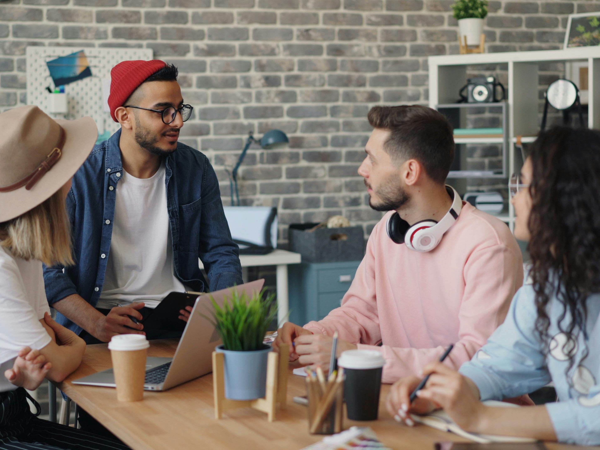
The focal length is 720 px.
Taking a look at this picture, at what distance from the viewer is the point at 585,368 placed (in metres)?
1.19

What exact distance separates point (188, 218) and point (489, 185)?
2.97m

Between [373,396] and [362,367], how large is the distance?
0.20 feet

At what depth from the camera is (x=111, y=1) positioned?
13.2 ft

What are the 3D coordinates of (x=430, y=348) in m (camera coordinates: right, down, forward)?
(0.30, 0.28, 1.65)

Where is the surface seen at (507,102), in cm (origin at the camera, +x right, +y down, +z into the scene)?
(119, -71, 420)

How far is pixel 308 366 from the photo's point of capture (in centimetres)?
151

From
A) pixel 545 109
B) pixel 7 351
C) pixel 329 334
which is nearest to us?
pixel 7 351

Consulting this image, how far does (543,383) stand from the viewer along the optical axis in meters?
1.35

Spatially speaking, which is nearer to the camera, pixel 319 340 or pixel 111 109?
pixel 319 340

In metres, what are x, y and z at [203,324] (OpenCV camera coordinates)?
(-0.20, 0.20, 1.45)

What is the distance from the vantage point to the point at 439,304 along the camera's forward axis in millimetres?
1805

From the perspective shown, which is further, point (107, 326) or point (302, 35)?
point (302, 35)

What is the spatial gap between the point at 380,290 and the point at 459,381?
0.77 metres

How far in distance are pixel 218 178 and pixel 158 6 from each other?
1056 mm

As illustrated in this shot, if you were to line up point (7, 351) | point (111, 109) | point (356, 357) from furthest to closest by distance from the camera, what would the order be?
point (111, 109), point (7, 351), point (356, 357)

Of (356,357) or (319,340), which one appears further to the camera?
(319,340)

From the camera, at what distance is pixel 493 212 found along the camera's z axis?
429 centimetres

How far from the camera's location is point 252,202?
4.39 meters

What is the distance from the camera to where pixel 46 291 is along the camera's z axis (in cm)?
211

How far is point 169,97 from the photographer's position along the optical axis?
88.0 inches

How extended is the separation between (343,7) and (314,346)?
3.30m

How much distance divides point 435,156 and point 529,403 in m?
0.64
